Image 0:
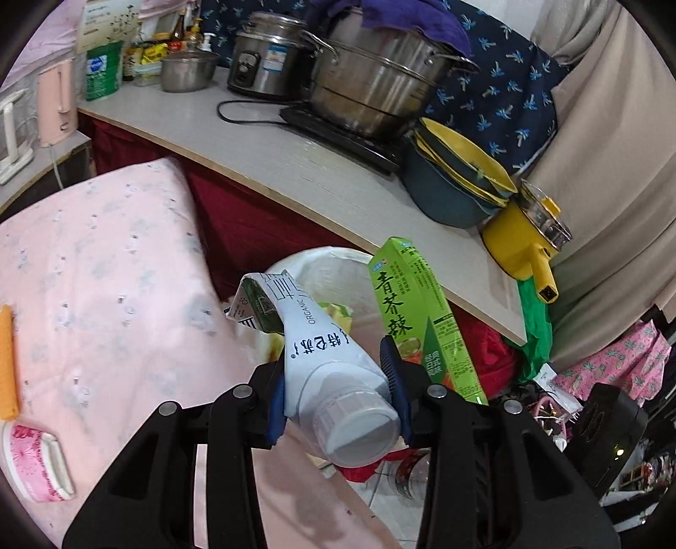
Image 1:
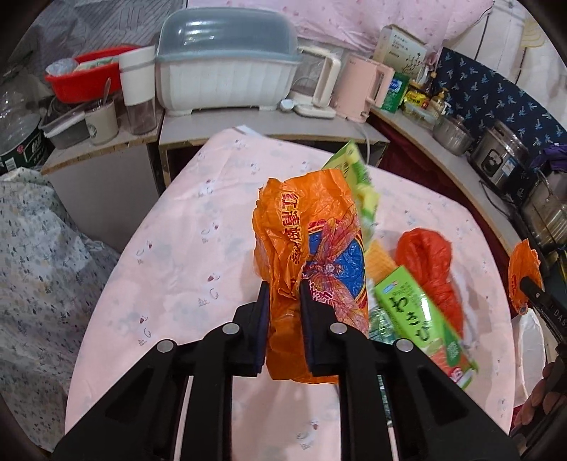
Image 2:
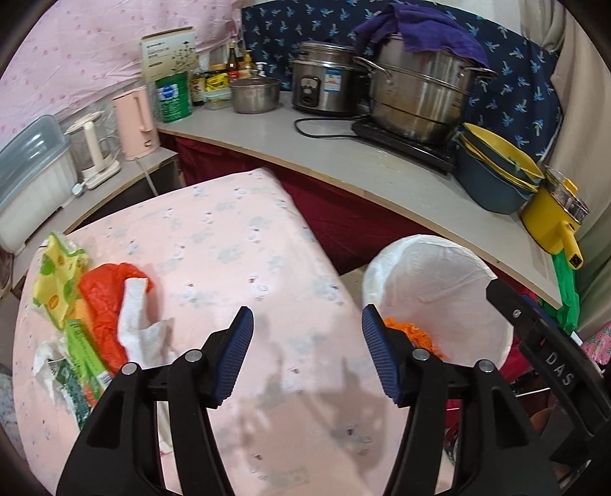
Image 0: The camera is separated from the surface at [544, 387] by 63.6cm.
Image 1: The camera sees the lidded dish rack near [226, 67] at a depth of 40.6cm.
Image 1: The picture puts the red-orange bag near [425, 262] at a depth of 22.3cm.
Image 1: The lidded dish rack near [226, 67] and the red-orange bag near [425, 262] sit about 56.2cm from each other.
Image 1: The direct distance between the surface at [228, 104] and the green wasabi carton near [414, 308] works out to 60.6cm.
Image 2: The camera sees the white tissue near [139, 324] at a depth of 20.1cm.
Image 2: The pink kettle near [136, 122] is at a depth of 52.6cm.
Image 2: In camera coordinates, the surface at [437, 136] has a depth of 48.1cm.
